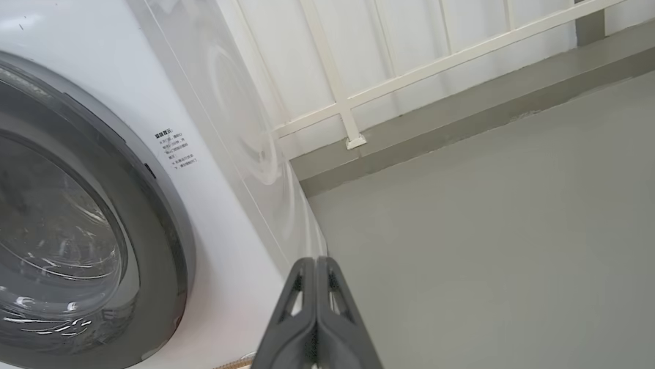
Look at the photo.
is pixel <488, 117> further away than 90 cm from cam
Yep.
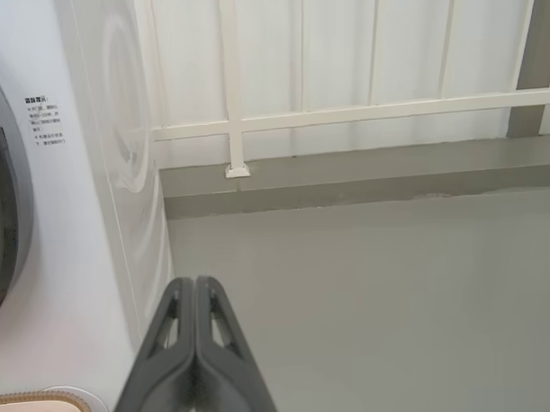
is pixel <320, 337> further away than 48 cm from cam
Yep.
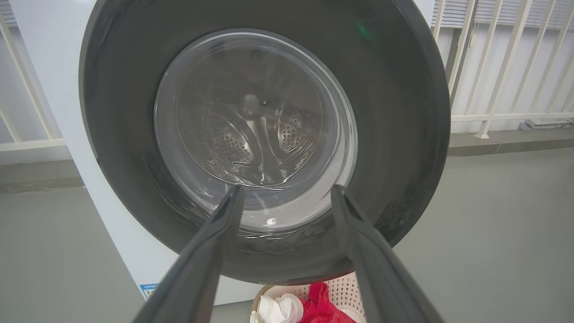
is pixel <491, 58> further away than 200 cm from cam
Nope.
